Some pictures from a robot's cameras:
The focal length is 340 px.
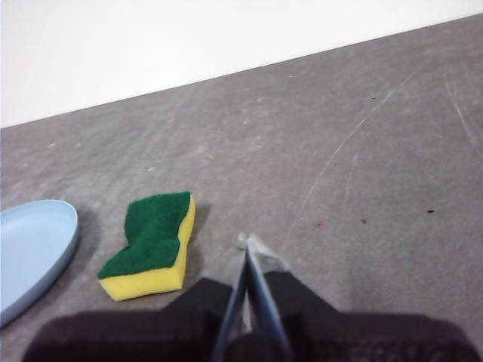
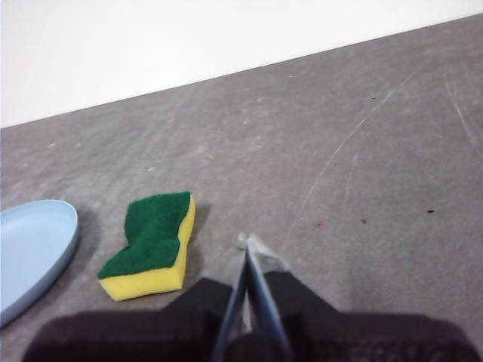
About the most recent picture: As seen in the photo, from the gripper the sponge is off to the left.
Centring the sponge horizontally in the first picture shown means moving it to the right.
